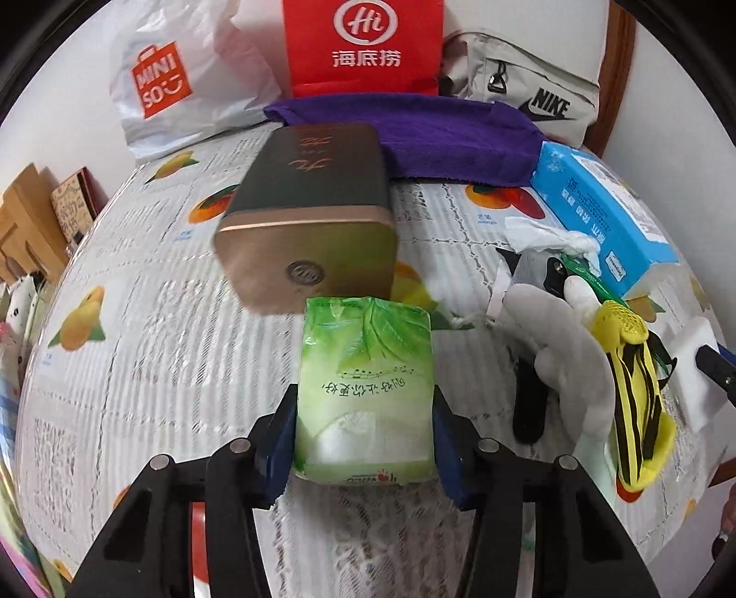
How wide should I open the fingers to get around the green tissue pack located at (366,374)?
approx. 2.0 in
What depth does the camera see the purple towel located at (430,135) at?
approx. 11.0 in
Compute the norm of the vector from the purple towel located at (430,135) to the green tissue pack located at (366,374).
approx. 12.2 in
distance camera the green tissue pack located at (366,374)
approx. 4.1 in
